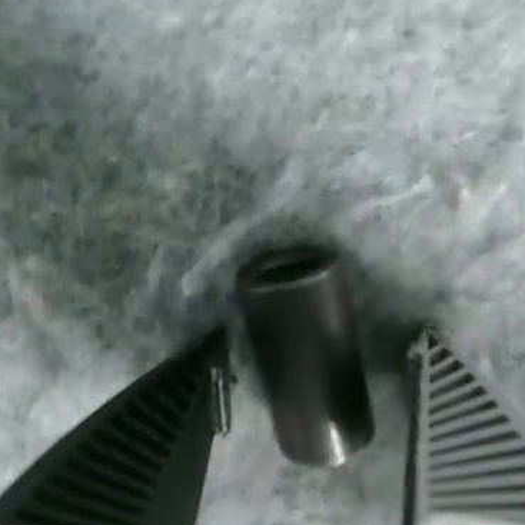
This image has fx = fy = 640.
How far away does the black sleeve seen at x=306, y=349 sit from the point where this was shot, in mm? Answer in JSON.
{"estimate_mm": 101}

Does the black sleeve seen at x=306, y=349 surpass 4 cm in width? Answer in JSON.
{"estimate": false}

